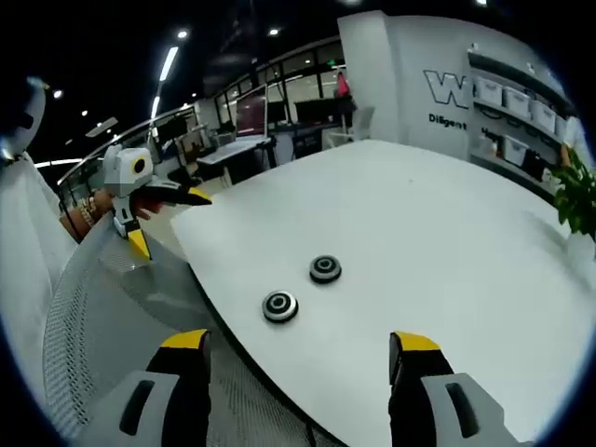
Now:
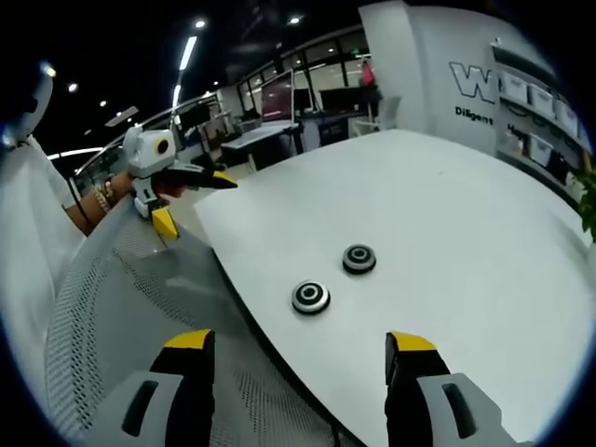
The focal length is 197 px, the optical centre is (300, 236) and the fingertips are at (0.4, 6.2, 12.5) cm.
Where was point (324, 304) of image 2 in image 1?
[292, 312]
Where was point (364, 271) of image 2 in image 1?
[330, 280]
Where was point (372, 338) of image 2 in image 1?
[344, 343]
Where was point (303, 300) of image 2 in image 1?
[272, 309]
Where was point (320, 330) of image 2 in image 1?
[291, 336]
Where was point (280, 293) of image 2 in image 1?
[251, 304]
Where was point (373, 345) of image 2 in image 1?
[345, 350]
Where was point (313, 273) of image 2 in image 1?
[282, 283]
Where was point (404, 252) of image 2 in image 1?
[371, 260]
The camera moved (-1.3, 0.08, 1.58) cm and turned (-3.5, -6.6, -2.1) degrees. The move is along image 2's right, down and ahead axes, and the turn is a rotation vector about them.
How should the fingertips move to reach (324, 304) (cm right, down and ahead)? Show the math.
Same point in image 1: (292, 312)
Lens distortion: too large to triangulate
Depth: about 20.7 cm
Right of the camera: about 2.6 cm
Down from the camera: about 7.5 cm
Offset = (right, down, depth) - fingertips = (2.6, 7.5, 20.7) - (0.4, 6.2, 12.5) = (2.2, 1.3, 8.2) cm
Is that point where the fingertips would close? no
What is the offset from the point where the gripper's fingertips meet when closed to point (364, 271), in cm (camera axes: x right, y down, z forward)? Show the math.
Same point in image 1: (330, 280)
Lens distortion: too large to triangulate
Depth: about 23.9 cm
Right of the camera: about 8.1 cm
Down from the camera: about 4.5 cm
Offset = (right, down, depth) - fingertips = (8.1, 4.5, 23.9) - (0.4, 6.2, 12.5) = (7.7, -1.7, 11.4) cm
Is that point where the fingertips would close? no
